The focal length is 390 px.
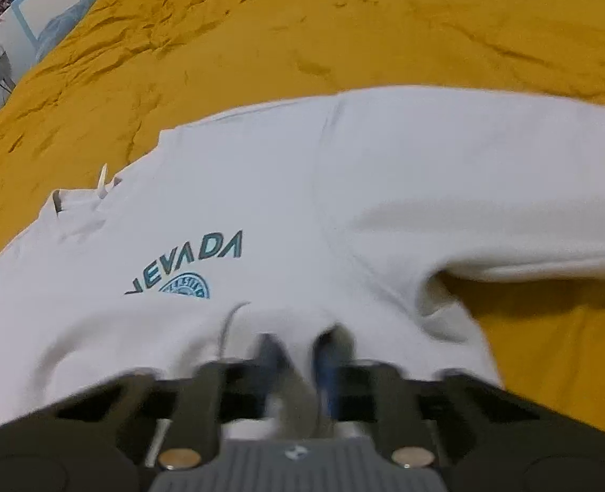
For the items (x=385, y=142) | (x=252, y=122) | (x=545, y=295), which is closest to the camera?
(x=545, y=295)

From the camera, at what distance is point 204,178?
29.6cm

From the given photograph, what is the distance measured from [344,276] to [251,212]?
0.09 m

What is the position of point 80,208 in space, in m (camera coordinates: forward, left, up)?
(0.364, 0.231, 0.039)

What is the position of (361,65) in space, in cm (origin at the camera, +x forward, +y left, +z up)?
(32.6, -5.3, 16.2)

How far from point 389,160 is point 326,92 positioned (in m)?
0.13

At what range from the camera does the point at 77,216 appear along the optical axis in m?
0.36

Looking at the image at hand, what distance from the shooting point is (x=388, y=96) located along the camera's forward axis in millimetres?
270

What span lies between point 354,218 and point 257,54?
34.4 centimetres

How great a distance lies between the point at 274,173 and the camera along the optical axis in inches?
10.47

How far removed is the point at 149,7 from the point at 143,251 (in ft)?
3.79

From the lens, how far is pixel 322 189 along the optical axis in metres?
0.23

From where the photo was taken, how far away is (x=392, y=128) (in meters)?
0.25

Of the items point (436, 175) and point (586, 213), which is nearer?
point (586, 213)

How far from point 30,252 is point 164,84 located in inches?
11.92

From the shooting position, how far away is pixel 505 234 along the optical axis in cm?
15.9

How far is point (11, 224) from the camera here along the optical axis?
44.2 centimetres

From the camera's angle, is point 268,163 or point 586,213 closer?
point 586,213

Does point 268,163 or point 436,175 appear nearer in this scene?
point 436,175

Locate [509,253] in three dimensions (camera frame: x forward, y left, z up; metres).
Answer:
(0.148, -0.086, -0.003)

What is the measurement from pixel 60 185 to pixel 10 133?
62.8cm

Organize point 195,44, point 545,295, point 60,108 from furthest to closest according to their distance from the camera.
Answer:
point 60,108 → point 195,44 → point 545,295

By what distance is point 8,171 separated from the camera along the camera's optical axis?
643 mm
